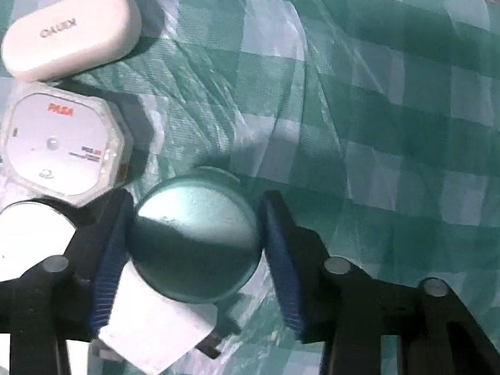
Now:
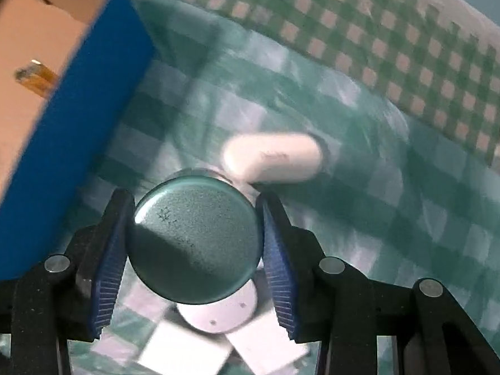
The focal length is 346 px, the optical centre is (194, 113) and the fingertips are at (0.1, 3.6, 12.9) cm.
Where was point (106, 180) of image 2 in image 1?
out of view
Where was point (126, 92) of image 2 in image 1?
out of view
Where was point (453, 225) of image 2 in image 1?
[419, 74]
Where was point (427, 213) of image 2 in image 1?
[366, 61]
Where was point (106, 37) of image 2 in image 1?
out of view
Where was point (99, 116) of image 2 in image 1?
out of view
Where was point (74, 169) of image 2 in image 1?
out of view
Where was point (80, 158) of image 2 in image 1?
out of view
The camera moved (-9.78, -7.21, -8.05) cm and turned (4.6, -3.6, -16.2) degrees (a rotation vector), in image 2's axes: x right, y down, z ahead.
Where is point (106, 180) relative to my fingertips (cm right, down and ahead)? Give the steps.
Match in image 1: out of view, so can't triangulate
Depth ≈ 27.2 cm
Right of the camera ≈ -7.1 cm
Down from the camera ≈ 5.5 cm
From the fingertips = (right, down, depth) - fingertips = (-7.1, 5.5, 27.2) - (0.1, 3.6, 12.9) = (-7.2, 1.9, 14.3) cm
Would the fingertips close on that exact spot? no
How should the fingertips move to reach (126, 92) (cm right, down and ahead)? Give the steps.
Match in image 1: out of view, so can't triangulate
Depth ≈ 27.4 cm
Right of the camera = (x - centre x) × depth / focal length = (126 - 194) × 27.4 / 346 = -5.4 cm
Down from the camera = (y - centre y) × depth / focal length = (92 - 113) × 27.4 / 346 = -1.7 cm
From the fingertips = (right, down, depth) - fingertips = (-5.4, -1.7, 27.4) - (0.1, 3.6, 12.9) = (-5.5, -5.3, 14.5) cm
Would the fingertips close on that exact spot? no
